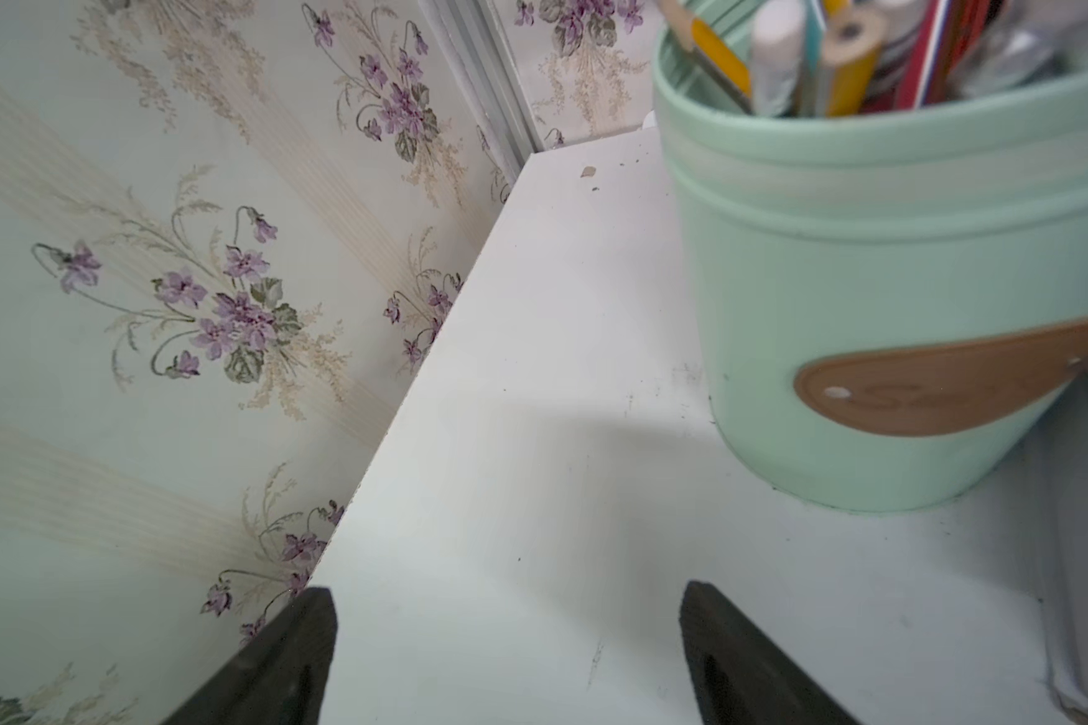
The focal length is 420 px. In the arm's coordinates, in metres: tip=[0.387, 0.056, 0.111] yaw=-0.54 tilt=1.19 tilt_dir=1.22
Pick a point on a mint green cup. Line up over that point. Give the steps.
Mint green cup: at (879, 231)
Going straight down, the gripper lands at: (617, 658)
Gap right in the picture ≈ 0.084 m
Gap up in the picture ≈ 0.042 m
Picture right, in the arm's axes = (cos(yaw), sin(yaw)) = (cos(-0.54), sin(-0.54)) = (0.858, -0.514)
Picture up, in the arm's axes = (-sin(yaw), cos(yaw)) = (0.514, 0.858)
Move = gap right × picture right + gap up × picture up = 0.084 × (0.858, -0.514) + 0.042 × (0.514, 0.858) = (0.094, -0.007) m
Goal = tip + move = (0.387, 0.056) + (0.094, -0.007) = (0.481, 0.049) m
Length of the move = √(0.094² + (-0.007)²) = 0.094 m
Already lined up (within 0.02 m)? 0.094 ≥ 0.02, so no
